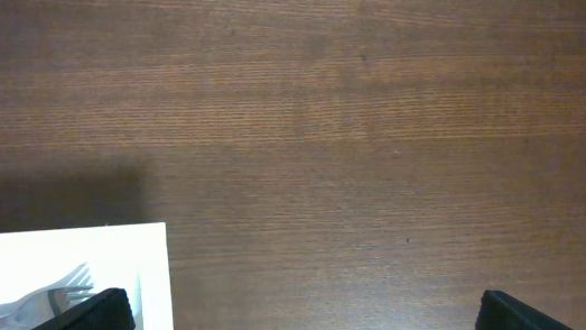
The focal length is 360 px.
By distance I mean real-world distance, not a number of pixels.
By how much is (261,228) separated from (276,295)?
0.180 feet

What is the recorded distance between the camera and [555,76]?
325mm

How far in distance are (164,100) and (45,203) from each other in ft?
0.396

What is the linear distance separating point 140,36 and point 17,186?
0.496 ft

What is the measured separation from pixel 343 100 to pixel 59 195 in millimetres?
238

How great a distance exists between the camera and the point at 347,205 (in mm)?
300

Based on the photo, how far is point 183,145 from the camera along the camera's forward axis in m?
0.294

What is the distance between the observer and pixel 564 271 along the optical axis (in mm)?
309

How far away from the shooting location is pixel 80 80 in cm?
29.3

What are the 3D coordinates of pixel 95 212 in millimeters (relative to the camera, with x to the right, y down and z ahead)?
(-153, 37, 284)

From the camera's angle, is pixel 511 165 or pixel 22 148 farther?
pixel 511 165

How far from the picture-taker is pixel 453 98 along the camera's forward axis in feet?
1.034

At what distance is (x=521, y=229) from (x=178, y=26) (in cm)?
33.9

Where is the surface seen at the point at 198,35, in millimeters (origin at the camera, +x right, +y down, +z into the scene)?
(-77, -106, 303)

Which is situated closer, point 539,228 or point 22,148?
point 22,148

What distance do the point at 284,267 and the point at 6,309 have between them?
0.209 m

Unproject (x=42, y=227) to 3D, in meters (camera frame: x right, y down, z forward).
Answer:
(-0.193, 0.048, 0.281)

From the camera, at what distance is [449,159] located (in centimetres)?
31.0

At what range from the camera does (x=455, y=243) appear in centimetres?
30.4

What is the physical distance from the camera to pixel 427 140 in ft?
1.017
